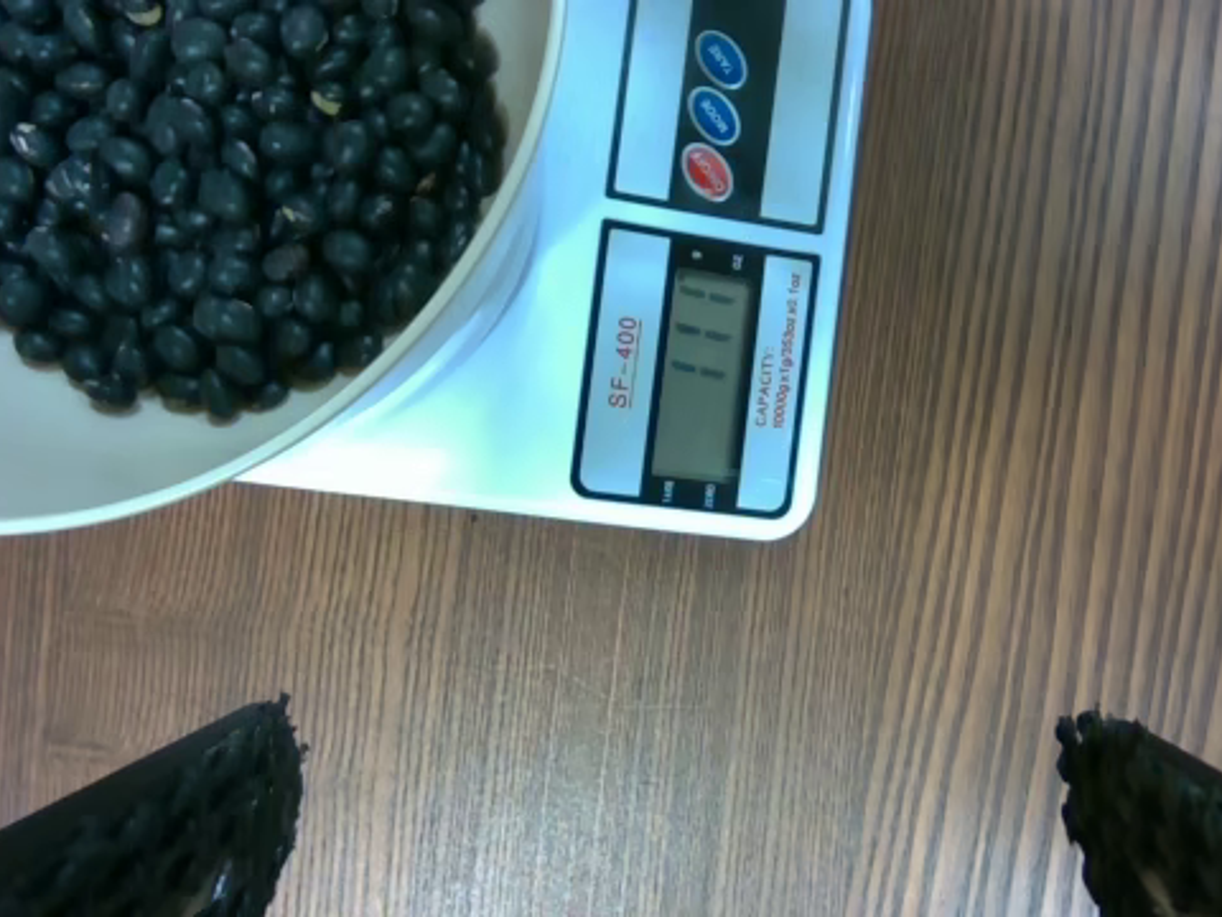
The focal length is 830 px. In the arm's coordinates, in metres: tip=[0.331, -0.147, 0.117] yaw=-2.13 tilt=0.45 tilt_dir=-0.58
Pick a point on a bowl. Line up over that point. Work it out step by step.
Bowl: at (14, 459)
Going straight down, the gripper lands at: (692, 585)
Error right in the image ≈ -0.122 m
Error up in the image ≈ 0.032 m
Image right, in the arm's axes = (cos(yaw), sin(yaw)) = (cos(-2.13), sin(-2.13)) = (-0.531, -0.848)
Image up, in the arm's axes = (-sin(yaw), cos(yaw)) = (0.848, -0.531)
Move = error right × image right + error up × image up = -0.122 × (-0.531, -0.848) + 0.032 × (0.848, -0.531) = (0.092, 0.086) m
New position = tip + move = (0.331, -0.147) + (0.092, 0.086) = (0.423, -0.061) m
Length of the move = √(0.092² + 0.086²) = 0.126 m
Lined up before the move (within 0.02 m)? 0.126 ≥ 0.02, so no
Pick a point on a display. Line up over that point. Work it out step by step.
Display: at (696, 429)
Going straight down, the gripper lands at: (692, 585)
Error right in the image ≈ 0.000 m
Error up in the image ≈ 0.041 m
Image right, in the arm's axes = (cos(yaw), sin(yaw)) = (cos(-2.13), sin(-2.13)) = (-0.531, -0.848)
Image up, in the arm's axes = (-sin(yaw), cos(yaw)) = (0.848, -0.531)
Move = error right × image right + error up × image up = 0.000 × (-0.531, -0.848) + 0.041 × (0.848, -0.531) = (0.035, -0.022) m
New position = tip + move = (0.331, -0.147) + (0.035, -0.022) = (0.366, -0.169) m
Length of the move = √(0.035² + (-0.022)²) = 0.041 m
Lined up before the move (within 0.02 m)? 0.041 ≥ 0.02, so no
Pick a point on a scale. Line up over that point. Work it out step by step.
Scale: at (617, 403)
Going straight down, the gripper lands at: (692, 585)
Error right in the image ≈ -0.020 m
Error up in the image ≈ 0.047 m
Image right, in the arm's axes = (cos(yaw), sin(yaw)) = (cos(-2.13), sin(-2.13)) = (-0.531, -0.848)
Image up, in the arm's axes = (-sin(yaw), cos(yaw)) = (0.848, -0.531)
Move = error right × image right + error up × image up = -0.020 × (-0.531, -0.848) + 0.047 × (0.848, -0.531) = (0.050, -0.008) m
New position = tip + move = (0.331, -0.147) + (0.050, -0.008) = (0.381, -0.155) m
Length of the move = √(0.050² + (-0.008)²) = 0.051 m
Lined up before the move (within 0.02 m)? 0.051 ≥ 0.02, so no
